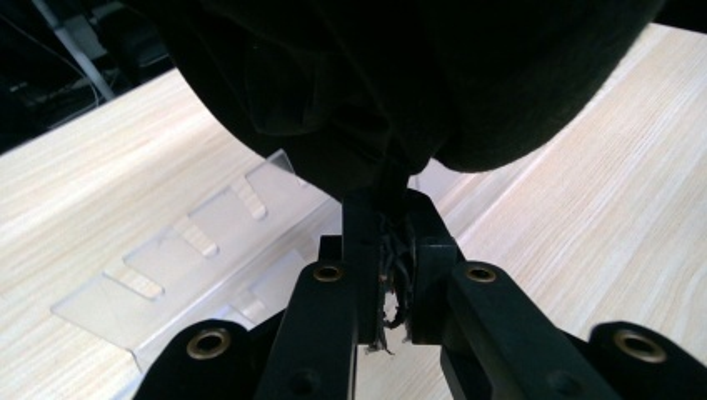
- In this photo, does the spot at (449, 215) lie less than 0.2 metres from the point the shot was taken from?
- nope
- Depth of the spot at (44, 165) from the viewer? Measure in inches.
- 14.4 inches
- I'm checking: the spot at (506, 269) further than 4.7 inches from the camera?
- yep
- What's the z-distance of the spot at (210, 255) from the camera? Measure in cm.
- 22.6 centimetres
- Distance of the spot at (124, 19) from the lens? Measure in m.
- 1.079 metres
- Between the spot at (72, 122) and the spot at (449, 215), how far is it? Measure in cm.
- 42.9 centimetres
